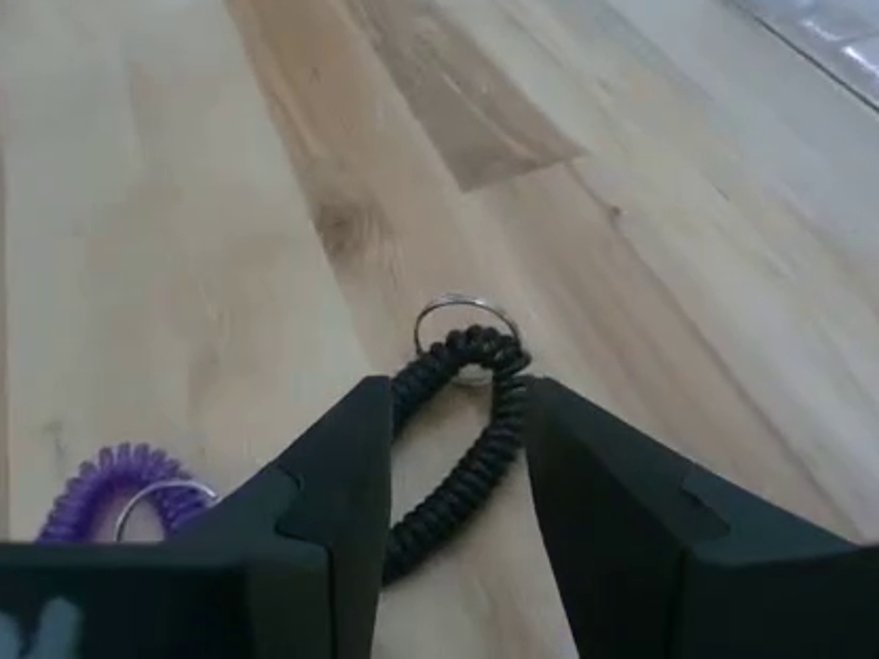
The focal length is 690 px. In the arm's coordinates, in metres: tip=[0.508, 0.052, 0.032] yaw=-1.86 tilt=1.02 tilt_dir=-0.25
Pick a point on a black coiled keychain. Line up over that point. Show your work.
Black coiled keychain: pixel (474, 417)
Spot straight below the gripper: (460, 487)
Error right in the picture ≈ 0.005 m
Error up in the picture ≈ 0.019 m
Picture right, in the arm's axes = (cos(yaw), sin(yaw)) = (cos(-1.86), sin(-1.86)) = (-0.285, -0.958)
Picture up, in the arm's axes = (-sin(yaw), cos(yaw)) = (0.958, -0.285)
Move = error right × picture right + error up × picture up = 0.005 × (-0.285, -0.958) + 0.019 × (0.958, -0.285) = (0.017, -0.010) m
Goal = tip + move = (0.508, 0.052) + (0.017, -0.010) = (0.525, 0.042) m
Length of the move = √(0.017² + (-0.010)²) = 0.01972 m
Lined up already (within 0.02 m)? 0.01972 < 0.02, so yes
